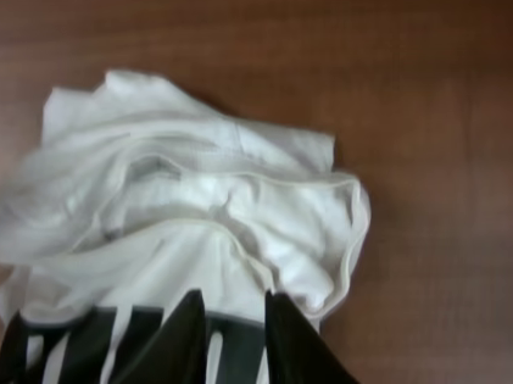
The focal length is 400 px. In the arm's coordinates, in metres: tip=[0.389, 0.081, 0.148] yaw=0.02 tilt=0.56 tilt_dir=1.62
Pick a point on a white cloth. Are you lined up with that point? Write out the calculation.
White cloth: at (169, 199)
Spot straight below the gripper: (247, 259)
Offset right in the image: about -0.041 m
Offset up in the image: about 0.030 m
Image right, in the arm's axes = (cos(yaw), sin(yaw)) = (cos(0.02), sin(0.02)) = (1.000, 0.020)
Image up, in the arm's axes = (-sin(yaw), cos(yaw)) = (-0.020, 1.000)
Move = offset right * image right + offset up * image up = -0.041 * (1.000, 0.020) + 0.030 * (-0.020, 1.000) = (-0.042, 0.029) m
Target = tip + move = (0.389, 0.081) + (-0.042, 0.029) = (0.347, 0.110) m
Length of the move = sqrt((-0.042)^2 + 0.029^2) = 0.051 m
Lined up (within 0.02 m)? 0.051 >= 0.02, so no
